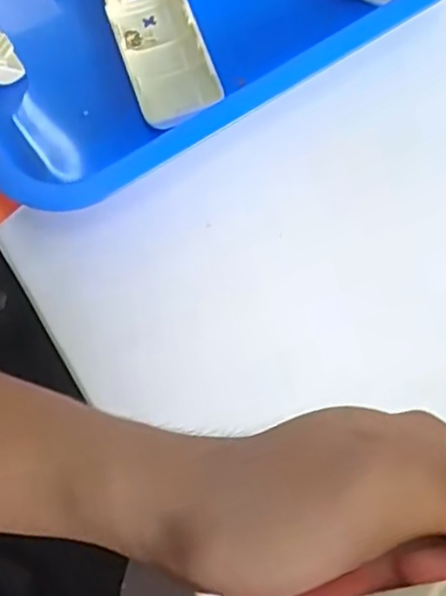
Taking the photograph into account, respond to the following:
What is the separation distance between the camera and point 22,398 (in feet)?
0.835

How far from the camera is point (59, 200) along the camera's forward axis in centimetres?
33.3

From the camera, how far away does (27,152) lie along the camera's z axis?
0.407 meters

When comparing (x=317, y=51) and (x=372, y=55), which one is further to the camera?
(x=372, y=55)

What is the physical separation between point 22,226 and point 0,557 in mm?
201

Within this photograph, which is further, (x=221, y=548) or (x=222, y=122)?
(x=222, y=122)

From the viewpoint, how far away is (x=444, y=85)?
454 millimetres

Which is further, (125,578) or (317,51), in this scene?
(125,578)

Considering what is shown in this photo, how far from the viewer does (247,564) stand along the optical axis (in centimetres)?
18.6

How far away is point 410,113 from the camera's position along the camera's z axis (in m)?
0.457

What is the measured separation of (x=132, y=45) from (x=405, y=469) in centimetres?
29.4

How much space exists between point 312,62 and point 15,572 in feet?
1.135

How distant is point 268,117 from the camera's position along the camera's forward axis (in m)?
0.387

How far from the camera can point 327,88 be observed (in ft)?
1.326

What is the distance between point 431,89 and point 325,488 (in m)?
0.346

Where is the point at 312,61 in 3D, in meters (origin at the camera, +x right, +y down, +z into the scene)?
(0.047, -0.126, 0.362)

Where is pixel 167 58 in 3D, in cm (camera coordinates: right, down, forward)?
(-3.2, -13.8, 38.9)

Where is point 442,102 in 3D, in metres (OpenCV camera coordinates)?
(0.146, -0.131, 0.461)

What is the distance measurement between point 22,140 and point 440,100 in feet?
0.900

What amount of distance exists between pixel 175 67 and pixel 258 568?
0.289 m

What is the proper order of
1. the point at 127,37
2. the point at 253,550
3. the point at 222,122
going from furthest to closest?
the point at 127,37
the point at 222,122
the point at 253,550

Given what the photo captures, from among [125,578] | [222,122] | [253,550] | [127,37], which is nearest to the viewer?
[253,550]

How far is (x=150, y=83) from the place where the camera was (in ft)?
1.253
